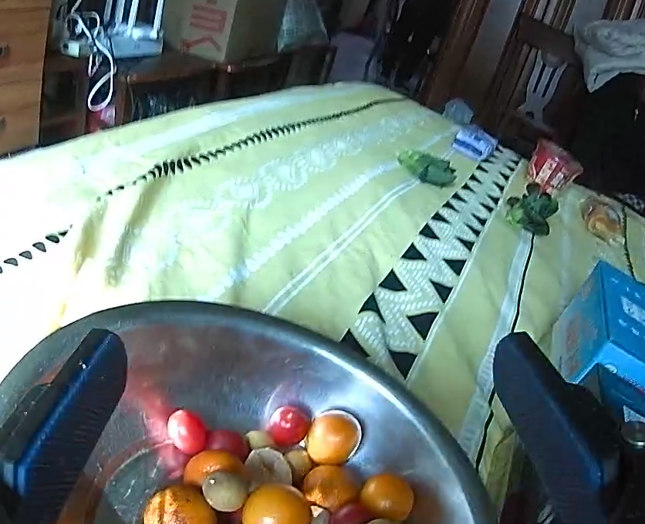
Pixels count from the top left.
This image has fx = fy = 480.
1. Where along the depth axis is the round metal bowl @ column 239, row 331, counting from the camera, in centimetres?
around 32.5 cm
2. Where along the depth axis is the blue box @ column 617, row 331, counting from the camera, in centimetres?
around 34.0 cm
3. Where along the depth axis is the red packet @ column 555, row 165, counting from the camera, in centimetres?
around 99.3 cm
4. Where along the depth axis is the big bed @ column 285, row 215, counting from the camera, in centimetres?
around 59.9 cm
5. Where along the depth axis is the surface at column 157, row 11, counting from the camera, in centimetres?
around 128.6 cm
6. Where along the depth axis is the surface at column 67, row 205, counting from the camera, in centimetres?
around 44.7 cm
